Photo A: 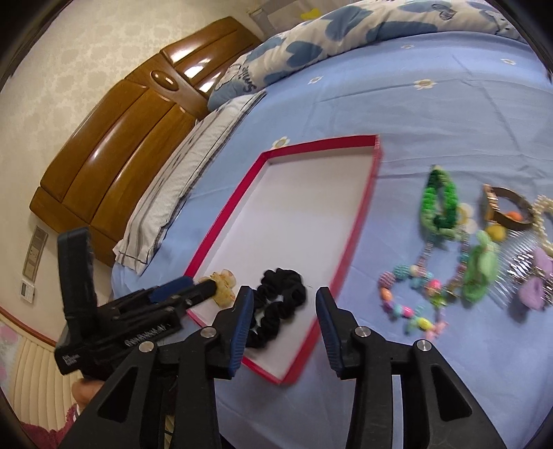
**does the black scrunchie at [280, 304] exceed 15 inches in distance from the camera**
no

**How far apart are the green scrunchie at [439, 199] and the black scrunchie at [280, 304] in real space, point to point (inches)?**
6.9

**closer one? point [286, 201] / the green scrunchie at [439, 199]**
green scrunchie at [439, 199]

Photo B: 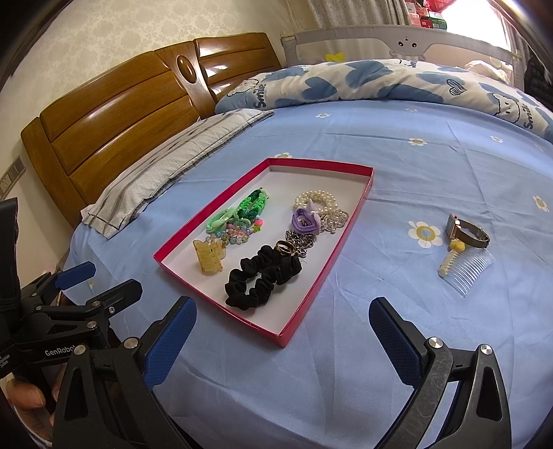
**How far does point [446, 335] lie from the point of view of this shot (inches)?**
5.1

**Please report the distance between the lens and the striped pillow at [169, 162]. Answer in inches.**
20.7

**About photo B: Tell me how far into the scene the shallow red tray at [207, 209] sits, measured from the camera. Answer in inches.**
12.5

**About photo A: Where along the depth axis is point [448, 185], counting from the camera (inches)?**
5.8

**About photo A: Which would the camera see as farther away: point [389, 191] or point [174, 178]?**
point [174, 178]

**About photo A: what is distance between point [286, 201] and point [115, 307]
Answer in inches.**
9.9

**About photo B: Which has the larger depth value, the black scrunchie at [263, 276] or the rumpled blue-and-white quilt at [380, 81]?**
rumpled blue-and-white quilt

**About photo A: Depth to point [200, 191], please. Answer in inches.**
19.9

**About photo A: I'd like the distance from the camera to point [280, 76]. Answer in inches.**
26.5

